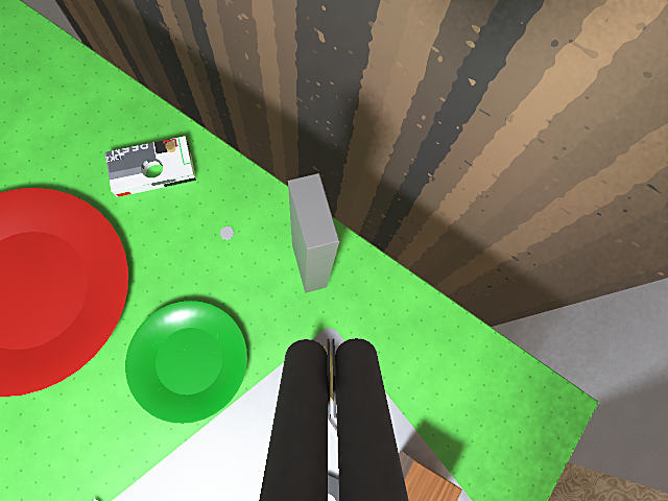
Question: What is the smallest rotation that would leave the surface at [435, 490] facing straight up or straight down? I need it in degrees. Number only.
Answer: 0

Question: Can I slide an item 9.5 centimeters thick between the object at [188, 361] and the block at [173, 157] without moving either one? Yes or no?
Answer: yes

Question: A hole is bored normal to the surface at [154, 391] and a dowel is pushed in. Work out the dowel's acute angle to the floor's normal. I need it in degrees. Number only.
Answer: 24

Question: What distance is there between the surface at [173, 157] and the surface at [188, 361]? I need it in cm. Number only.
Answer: 27.0

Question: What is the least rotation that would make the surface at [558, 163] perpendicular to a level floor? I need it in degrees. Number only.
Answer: 0

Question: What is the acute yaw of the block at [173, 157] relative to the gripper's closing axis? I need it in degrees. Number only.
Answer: 14

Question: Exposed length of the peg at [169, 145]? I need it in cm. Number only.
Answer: 0.8

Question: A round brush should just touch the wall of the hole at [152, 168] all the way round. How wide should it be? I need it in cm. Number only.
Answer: 2.9

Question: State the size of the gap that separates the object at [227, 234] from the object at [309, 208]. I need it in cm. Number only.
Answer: 8.0

